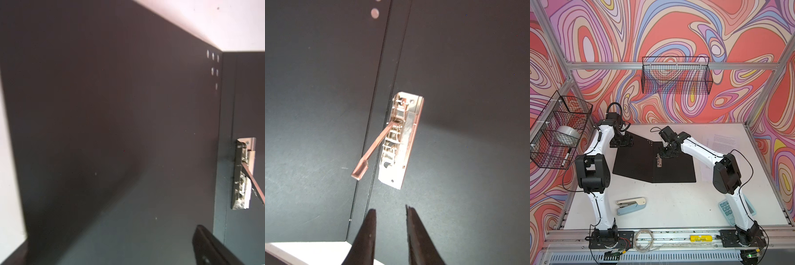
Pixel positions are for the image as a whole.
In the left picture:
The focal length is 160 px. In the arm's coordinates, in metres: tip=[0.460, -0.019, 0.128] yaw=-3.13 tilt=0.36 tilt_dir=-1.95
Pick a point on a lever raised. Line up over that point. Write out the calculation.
Lever raised: at (258, 187)
Spot straight below the gripper: (103, 174)
Offset right in the picture: about 0.212 m
Offset up in the picture: about -0.024 m
Picture right, in the arm's axes = (cos(yaw), sin(yaw)) = (cos(-3.13), sin(-3.13)) = (-1.000, -0.012)
Picture up, in the arm's axes = (-sin(yaw), cos(yaw)) = (0.012, -1.000)
Move = offset right * picture right + offset up * picture up = 0.212 * (-1.000, -0.012) + (-0.024) * (0.012, -1.000) = (-0.212, 0.021) m
Goal = tip + move = (0.460, -0.019) + (-0.212, 0.021) = (0.248, 0.002) m
Distance to move = sqrt((-0.212)^2 + 0.021^2) = 0.213 m
Already lined up (within 0.02 m)? 0.213 >= 0.02, so no
